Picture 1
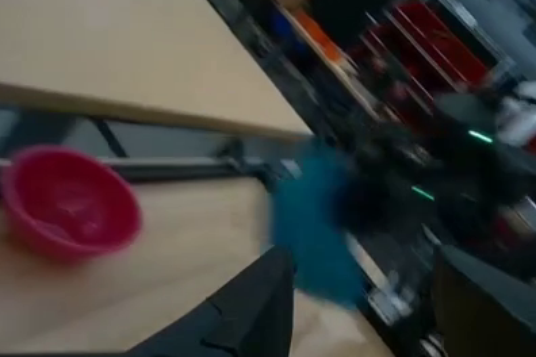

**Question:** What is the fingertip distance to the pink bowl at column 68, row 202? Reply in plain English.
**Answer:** Distance from the claw tips to the pink bowl at column 68, row 202 is estimated at 38.0 centimeters.

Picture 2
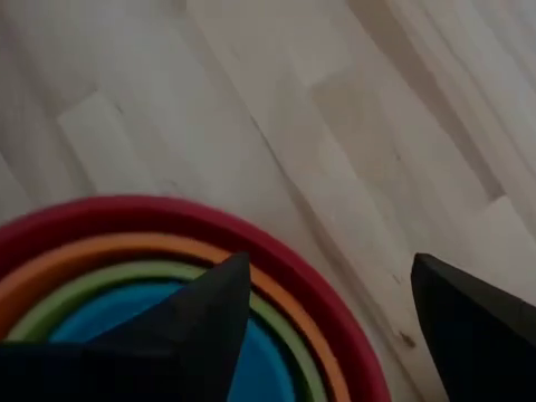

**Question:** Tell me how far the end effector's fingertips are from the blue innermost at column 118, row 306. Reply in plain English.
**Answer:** The blue innermost at column 118, row 306 lies roughly 14.9 centimeters from the fingertips.

